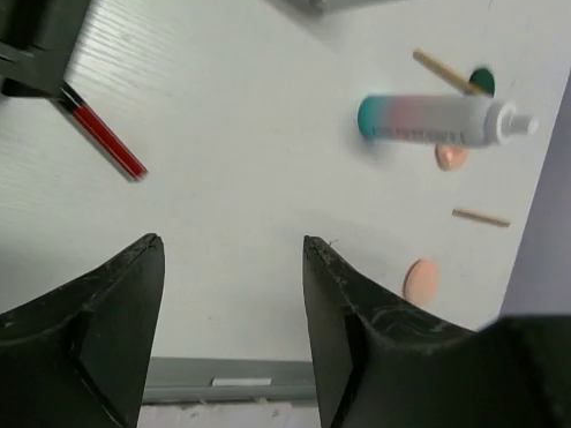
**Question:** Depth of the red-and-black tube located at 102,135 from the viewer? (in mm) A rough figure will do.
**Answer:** 292

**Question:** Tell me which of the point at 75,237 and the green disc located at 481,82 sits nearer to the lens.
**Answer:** point at 75,237

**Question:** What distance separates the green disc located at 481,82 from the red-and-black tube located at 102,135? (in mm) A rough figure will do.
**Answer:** 486

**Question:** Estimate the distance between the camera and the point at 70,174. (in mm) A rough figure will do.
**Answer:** 292

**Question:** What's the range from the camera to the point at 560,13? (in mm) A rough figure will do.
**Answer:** 694

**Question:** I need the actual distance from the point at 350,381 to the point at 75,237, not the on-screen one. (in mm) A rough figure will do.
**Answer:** 272

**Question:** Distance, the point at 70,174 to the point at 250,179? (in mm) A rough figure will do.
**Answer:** 150

